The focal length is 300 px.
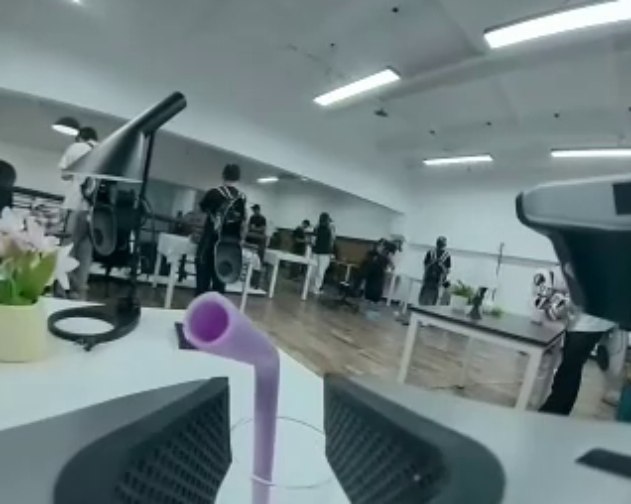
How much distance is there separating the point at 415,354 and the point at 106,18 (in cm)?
573.2

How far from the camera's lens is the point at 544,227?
0.561 ft

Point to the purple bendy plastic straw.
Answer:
(262, 461)

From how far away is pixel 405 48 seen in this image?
3.276 metres

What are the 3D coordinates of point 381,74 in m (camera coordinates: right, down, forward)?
(0.714, -1.780, 2.752)

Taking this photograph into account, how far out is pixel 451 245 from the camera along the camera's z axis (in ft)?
18.806

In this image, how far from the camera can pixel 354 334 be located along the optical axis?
3.698 m

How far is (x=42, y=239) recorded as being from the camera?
0.318 metres

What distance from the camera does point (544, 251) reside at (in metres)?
4.703

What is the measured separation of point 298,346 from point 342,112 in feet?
13.429

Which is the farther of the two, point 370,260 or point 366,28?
point 370,260

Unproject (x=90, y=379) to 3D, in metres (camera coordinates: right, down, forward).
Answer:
(-0.294, 0.178, 0.319)

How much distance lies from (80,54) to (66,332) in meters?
4.339

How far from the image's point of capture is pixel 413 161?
20.066ft

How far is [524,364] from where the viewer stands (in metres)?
3.502

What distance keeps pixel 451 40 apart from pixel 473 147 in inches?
102.67

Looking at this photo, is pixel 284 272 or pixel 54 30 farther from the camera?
pixel 284 272

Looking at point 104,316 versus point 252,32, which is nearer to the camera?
point 104,316
